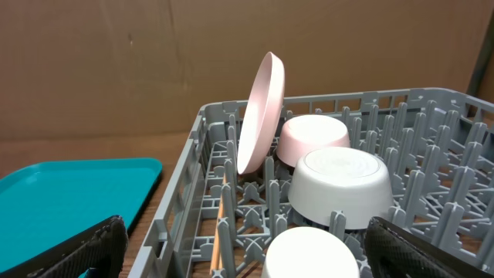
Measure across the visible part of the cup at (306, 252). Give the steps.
Actual span ~ 5.3 cm
Opposite edges: (267, 252), (350, 252)
Span in the image = 350 - 267 = 83 px
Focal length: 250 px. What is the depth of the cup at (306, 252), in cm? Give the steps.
Depth = focal length * actual span / span in the image = 250 * 5.3 / 83 = 16.0 cm
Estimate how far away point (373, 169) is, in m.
0.26
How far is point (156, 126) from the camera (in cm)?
63.6
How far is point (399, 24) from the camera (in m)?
0.52
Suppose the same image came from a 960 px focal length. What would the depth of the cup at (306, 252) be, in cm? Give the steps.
Depth = focal length * actual span / span in the image = 960 * 5.3 / 83 = 61.3 cm
